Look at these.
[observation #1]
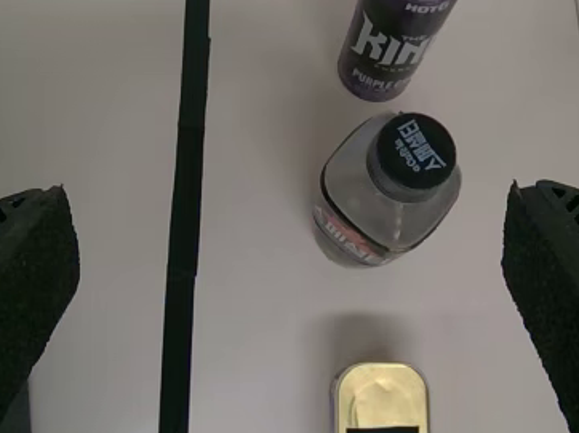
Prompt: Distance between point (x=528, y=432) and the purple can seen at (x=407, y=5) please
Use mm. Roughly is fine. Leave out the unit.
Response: 291

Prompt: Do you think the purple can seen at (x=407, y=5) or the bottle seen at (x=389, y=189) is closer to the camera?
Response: bottle

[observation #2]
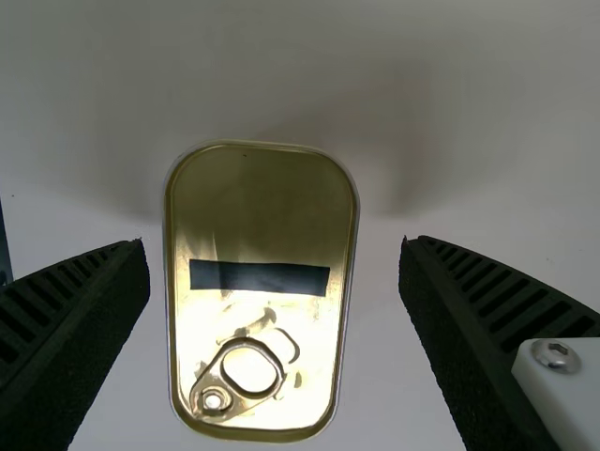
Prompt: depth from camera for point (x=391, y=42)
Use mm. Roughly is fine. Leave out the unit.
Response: 140

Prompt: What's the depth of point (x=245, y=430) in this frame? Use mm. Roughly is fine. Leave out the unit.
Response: 127

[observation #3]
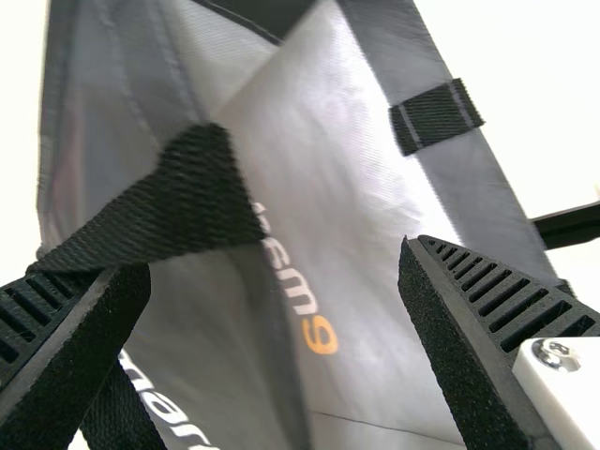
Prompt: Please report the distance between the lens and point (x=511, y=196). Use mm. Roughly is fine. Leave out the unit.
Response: 170

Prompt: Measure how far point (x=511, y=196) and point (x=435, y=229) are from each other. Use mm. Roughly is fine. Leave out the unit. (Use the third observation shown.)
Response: 38

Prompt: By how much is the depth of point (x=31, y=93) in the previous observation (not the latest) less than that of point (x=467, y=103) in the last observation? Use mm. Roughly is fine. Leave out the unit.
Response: 28

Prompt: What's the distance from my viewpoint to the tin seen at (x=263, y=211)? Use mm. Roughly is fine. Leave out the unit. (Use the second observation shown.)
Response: 109

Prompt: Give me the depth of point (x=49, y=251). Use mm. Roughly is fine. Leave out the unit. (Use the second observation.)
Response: 158

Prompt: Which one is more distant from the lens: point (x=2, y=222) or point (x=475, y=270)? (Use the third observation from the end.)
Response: point (x=475, y=270)

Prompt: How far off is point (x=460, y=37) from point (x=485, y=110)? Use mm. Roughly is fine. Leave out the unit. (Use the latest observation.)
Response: 97

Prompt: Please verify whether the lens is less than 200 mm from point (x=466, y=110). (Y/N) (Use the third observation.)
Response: Y

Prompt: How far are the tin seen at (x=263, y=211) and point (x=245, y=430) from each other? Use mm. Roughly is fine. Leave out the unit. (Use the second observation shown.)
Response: 78

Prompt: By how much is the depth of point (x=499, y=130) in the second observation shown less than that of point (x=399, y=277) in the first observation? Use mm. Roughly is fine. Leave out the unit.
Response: 289

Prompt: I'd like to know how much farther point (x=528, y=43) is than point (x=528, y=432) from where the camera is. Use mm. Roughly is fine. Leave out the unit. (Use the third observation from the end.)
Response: 65

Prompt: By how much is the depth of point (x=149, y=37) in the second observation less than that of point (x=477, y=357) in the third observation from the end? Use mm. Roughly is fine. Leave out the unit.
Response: 293

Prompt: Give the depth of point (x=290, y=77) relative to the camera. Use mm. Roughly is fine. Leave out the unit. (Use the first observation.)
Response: 466

